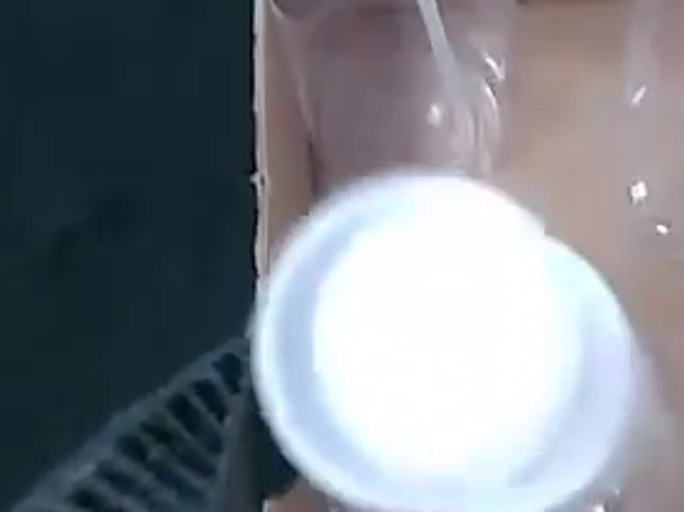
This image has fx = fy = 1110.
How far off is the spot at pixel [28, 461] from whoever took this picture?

0.213 m

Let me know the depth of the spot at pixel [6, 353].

0.222 m

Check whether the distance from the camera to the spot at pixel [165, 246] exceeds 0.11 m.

yep

